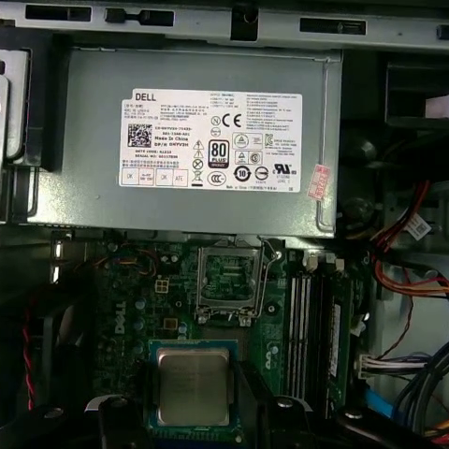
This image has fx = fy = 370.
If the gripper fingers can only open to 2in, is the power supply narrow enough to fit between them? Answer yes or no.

no

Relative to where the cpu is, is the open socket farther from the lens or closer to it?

farther

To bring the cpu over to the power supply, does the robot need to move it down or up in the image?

up

